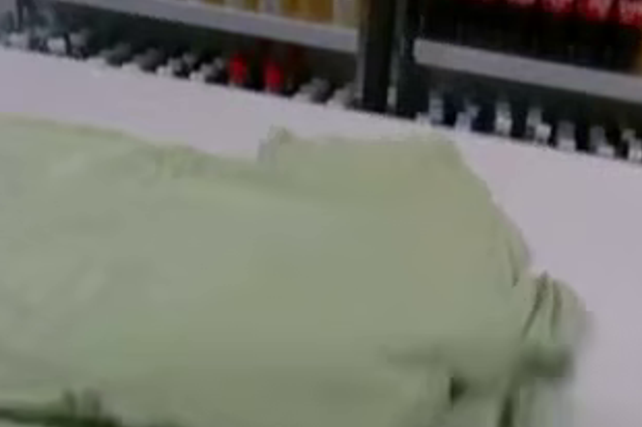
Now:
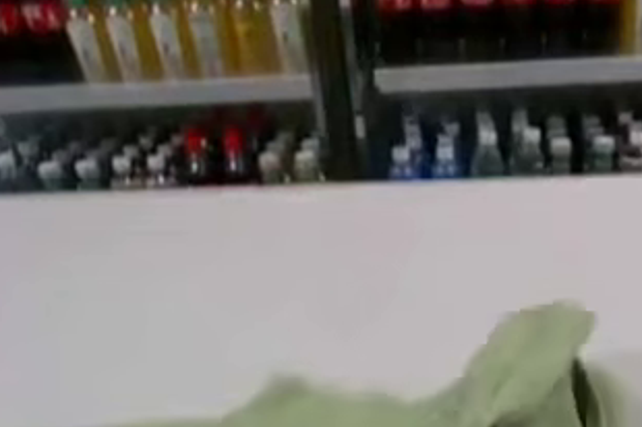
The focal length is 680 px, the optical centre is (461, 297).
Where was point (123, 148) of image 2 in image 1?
[167, 59]
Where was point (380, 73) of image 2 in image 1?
[419, 44]
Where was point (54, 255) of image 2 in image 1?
[153, 118]
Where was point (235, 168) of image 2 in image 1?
hidden
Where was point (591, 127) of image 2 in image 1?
[596, 136]
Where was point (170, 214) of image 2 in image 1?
[247, 109]
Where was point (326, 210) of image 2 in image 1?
[375, 133]
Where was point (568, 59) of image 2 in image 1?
[589, 69]
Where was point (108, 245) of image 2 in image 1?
[197, 120]
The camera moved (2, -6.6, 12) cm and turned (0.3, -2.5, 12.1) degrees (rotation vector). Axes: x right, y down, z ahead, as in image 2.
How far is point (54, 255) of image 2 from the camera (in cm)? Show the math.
In image 1: (153, 118)
Lens distortion: small
Corrected for the turn = (153, 118) rotated by (-0.3, 2.5, -12.1) degrees = (159, 189)
Parallax in x = 159 - 54 = 105 px
Pixels from centre = 159 - 461 = -302 px
Depth = (focal length * move right - pixels from centre * move ahead) / parallax = (680 * 2 - (-302) * 12) / 105 = (1360 - (-3624)) / 105 = 4984 / 105 = 47.5 cm
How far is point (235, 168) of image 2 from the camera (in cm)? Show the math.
In image 1: hidden, so can't triangulate
Depth ~ 128.0 cm
